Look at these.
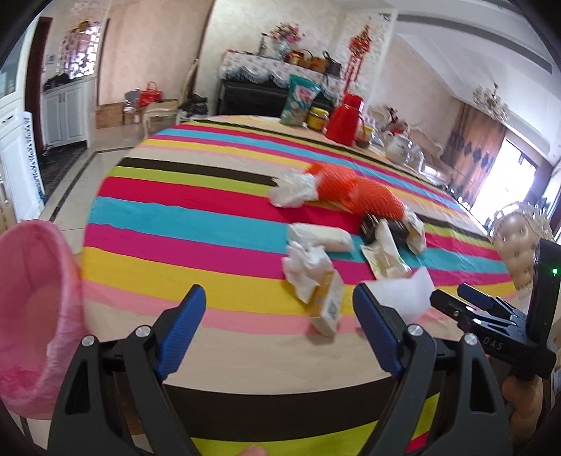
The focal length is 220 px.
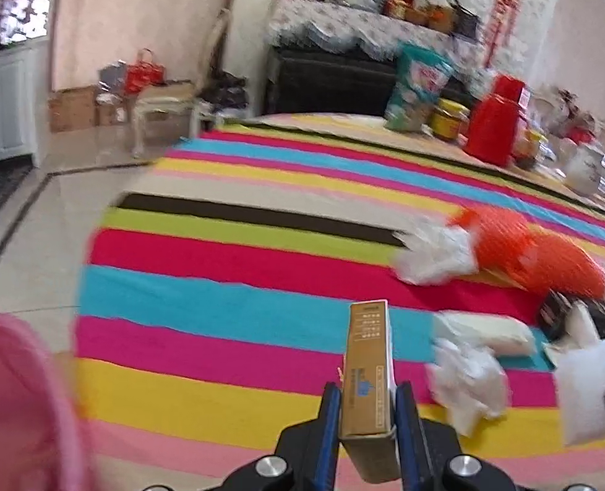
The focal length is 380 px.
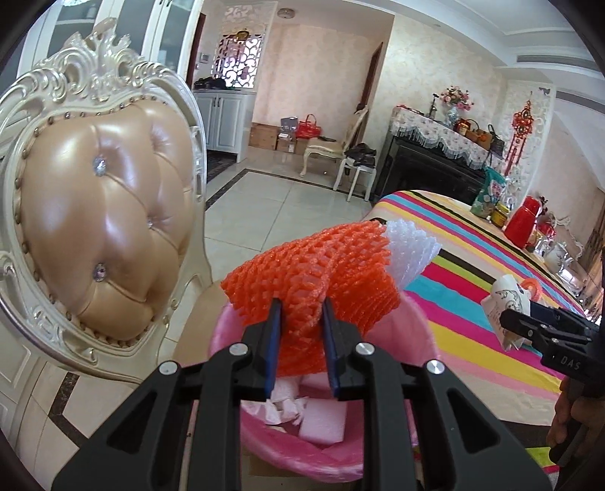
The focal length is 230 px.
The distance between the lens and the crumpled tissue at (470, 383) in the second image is 0.214 metres.
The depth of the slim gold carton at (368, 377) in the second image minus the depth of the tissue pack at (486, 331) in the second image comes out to -0.155 metres.
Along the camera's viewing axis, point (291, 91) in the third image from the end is 0.771 metres out.
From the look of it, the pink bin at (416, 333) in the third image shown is 0.237 metres from the camera.
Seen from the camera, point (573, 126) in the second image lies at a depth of 3.094 metres.
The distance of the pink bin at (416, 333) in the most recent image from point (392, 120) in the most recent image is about 2.509 metres.
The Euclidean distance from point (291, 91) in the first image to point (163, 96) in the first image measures 3.440 metres.
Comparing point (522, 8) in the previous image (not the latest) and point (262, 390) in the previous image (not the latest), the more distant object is point (522, 8) in the previous image (not the latest).
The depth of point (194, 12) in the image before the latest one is 3.227 metres.
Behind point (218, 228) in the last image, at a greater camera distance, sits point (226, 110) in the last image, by 0.821 metres.
